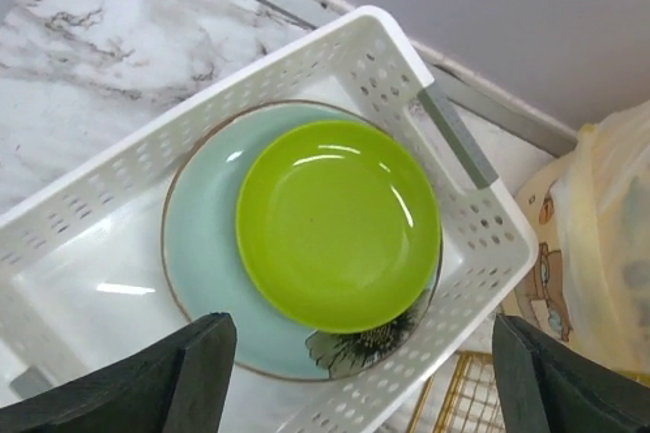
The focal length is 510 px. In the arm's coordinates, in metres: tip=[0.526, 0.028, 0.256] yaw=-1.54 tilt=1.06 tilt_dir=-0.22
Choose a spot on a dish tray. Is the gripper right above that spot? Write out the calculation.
Dish tray: at (65, 291)
Where the gripper would land: (239, 328)
Offset right in the image ≈ -0.108 m
Offset up in the image ≈ 0.023 m
Image right, in the arm's axes = (cos(yaw), sin(yaw)) = (cos(-1.54), sin(-1.54)) = (0.031, -1.000)
Image up, in the arm's axes = (-sin(yaw), cos(yaw)) = (1.000, 0.031)
Move = offset right * image right + offset up * image up = -0.108 * (0.031, -1.000) + 0.023 * (1.000, 0.031) = (0.020, 0.109) m
New position = tip + move = (0.526, 0.028) + (0.020, 0.109) = (0.546, 0.137) m
Length of the move = sqrt(0.020^2 + 0.109^2) = 0.111 m
Lined up (within 0.02 m)? 0.111 >= 0.02, so no
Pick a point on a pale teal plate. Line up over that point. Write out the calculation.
Pale teal plate: at (208, 278)
Where the gripper would land: (239, 328)
Offset right in the image ≈ -0.025 m
Offset up in the image ≈ 0.033 m
Image right, in the arm's axes = (cos(yaw), sin(yaw)) = (cos(-1.54), sin(-1.54)) = (0.031, -1.000)
Image up, in the arm's axes = (-sin(yaw), cos(yaw)) = (1.000, 0.031)
Move = offset right * image right + offset up * image up = -0.025 * (0.031, -1.000) + 0.033 * (1.000, 0.031) = (0.032, 0.026) m
New position = tip + move = (0.526, 0.028) + (0.032, 0.026) = (0.558, 0.054) m
Length of the move = sqrt(0.032^2 + 0.026^2) = 0.041 m
Already lined up (within 0.02 m)? 0.041 >= 0.02, so no
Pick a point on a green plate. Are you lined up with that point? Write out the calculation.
Green plate: at (338, 226)
Where the gripper would land: (239, 328)
Offset right in the image ≈ 0.064 m
Offset up in the image ≈ 0.075 m
Image right, in the arm's axes = (cos(yaw), sin(yaw)) = (cos(-1.54), sin(-1.54)) = (0.031, -1.000)
Image up, in the arm's axes = (-sin(yaw), cos(yaw)) = (1.000, 0.031)
Move = offset right * image right + offset up * image up = 0.064 * (0.031, -1.000) + 0.075 * (1.000, 0.031) = (0.077, -0.062) m
New position = tip + move = (0.526, 0.028) + (0.077, -0.062) = (0.603, -0.034) m
Length of the move = sqrt(0.077^2 + (-0.062)^2) = 0.099 m
Lined up (within 0.02 m)? 0.099 >= 0.02, so no
